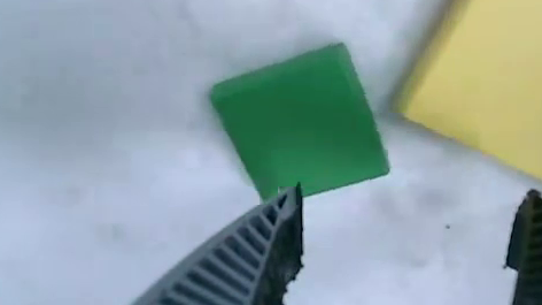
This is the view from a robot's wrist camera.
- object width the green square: 1.4 inches
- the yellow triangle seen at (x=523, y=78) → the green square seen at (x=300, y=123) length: 2.1 inches
